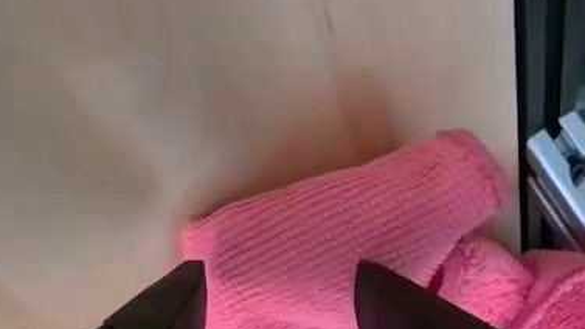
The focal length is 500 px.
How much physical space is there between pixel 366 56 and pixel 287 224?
0.142 ft

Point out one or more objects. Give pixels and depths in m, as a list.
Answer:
- black frame rail (540, 72): 0.151 m
- pink towel (284, 281): 0.115 m

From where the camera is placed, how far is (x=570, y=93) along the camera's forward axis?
16.3 cm

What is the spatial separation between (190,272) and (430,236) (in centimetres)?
6.0

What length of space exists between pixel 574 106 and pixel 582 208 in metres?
0.033

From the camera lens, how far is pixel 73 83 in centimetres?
9.1

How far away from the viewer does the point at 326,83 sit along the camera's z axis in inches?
4.70

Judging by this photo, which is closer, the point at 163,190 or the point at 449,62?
the point at 163,190

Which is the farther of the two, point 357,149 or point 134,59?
point 357,149

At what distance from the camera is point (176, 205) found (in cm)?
11.6

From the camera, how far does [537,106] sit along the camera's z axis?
0.158 metres

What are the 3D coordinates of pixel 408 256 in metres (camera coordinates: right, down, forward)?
(0.027, 0.022, 0.122)

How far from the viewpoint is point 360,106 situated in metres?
0.128

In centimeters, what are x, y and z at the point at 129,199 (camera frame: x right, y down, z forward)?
(-3.6, 0.8, 10.9)

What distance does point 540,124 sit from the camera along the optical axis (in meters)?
0.164

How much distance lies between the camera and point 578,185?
169 mm

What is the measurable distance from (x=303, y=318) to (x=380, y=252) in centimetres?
2.5
